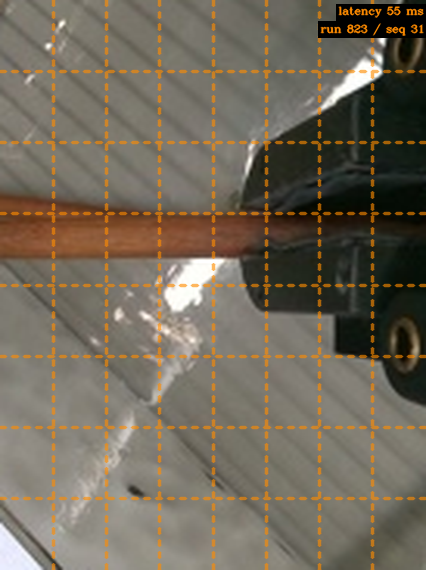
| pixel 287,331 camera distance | 20.5 cm. |
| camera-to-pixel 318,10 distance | 18.9 cm. |
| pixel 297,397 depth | 20.6 cm. |
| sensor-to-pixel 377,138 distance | 7.0 cm. |
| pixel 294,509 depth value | 21.0 cm. |
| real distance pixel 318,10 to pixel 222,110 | 3.9 cm. |
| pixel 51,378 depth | 21.3 cm. |
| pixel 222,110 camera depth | 20.5 cm. |
